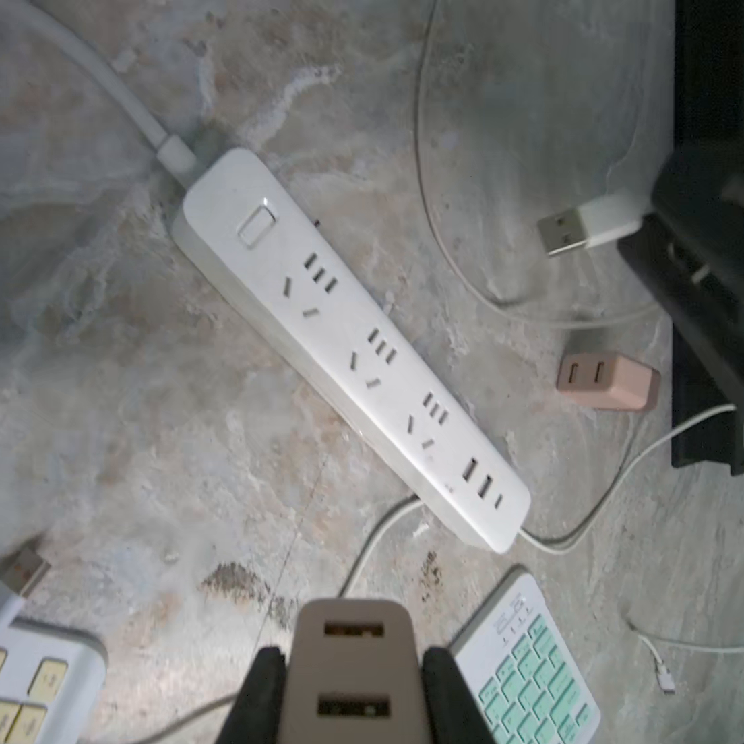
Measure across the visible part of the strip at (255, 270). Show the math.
Actual size ≈ 4.9 cm
Opposite edges: (223, 298), (314, 222)
Apparent size = √((314 − 223)² + (298 − 222)²) = 119 px
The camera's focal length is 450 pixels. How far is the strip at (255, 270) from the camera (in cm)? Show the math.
Distance = focal length × actual size / apparent size = 450 × 4.9 / 119 = 18.5 cm
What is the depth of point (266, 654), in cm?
9.0
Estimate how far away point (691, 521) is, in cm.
38.6
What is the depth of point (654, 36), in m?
0.329
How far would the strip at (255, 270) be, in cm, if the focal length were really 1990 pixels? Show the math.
Distance = focal length × actual size / apparent size = 1990 × 4.9 / 119 = 81.9 cm
